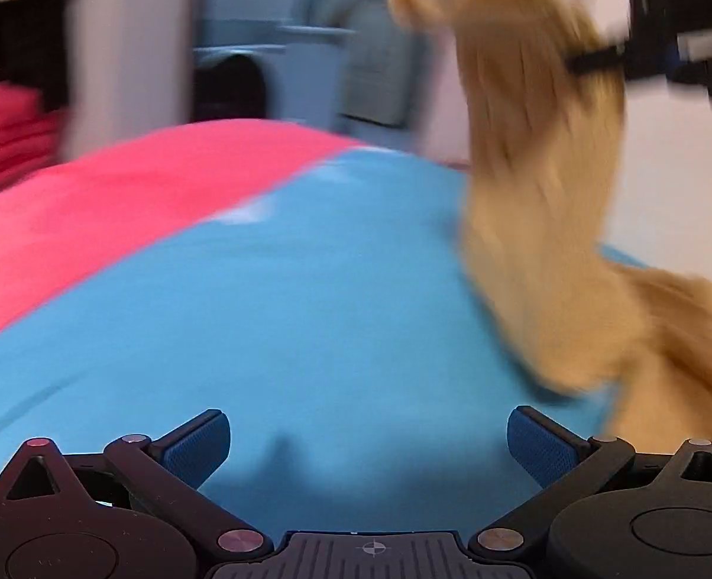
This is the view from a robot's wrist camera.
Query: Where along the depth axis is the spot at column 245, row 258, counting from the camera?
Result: 31.9 centimetres
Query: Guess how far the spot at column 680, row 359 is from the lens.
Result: 27.8 centimetres
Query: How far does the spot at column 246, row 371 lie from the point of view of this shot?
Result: 23.5 centimetres
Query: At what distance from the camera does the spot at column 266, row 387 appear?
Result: 22.8 centimetres
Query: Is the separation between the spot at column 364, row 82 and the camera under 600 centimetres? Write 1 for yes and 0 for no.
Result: 1
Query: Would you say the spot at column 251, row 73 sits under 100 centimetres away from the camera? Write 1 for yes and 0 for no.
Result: 0
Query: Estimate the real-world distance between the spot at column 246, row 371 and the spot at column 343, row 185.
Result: 25.9 centimetres
